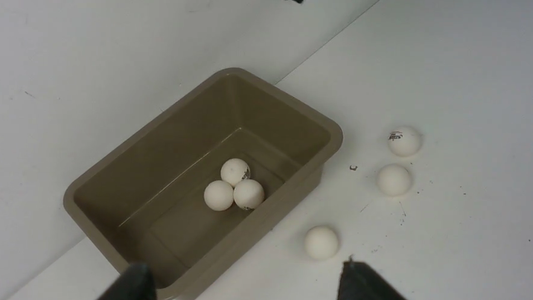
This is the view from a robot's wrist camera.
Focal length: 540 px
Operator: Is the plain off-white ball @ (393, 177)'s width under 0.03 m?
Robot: No
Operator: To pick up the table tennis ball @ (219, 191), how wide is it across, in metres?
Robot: Roughly 0.038 m
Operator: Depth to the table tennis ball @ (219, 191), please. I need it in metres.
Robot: Roughly 0.696 m
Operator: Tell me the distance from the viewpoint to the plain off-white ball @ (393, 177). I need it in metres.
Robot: Roughly 0.655 m
